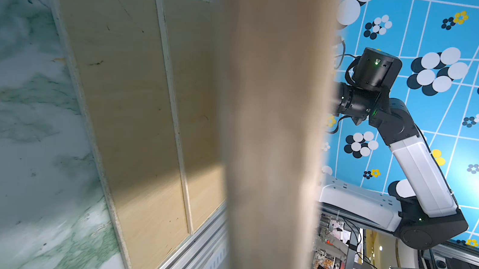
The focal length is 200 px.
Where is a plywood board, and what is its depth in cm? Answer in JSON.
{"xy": [105, 13], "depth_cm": 16.9}
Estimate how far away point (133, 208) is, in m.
0.22
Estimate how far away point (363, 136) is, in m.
0.78
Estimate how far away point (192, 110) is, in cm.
27.5
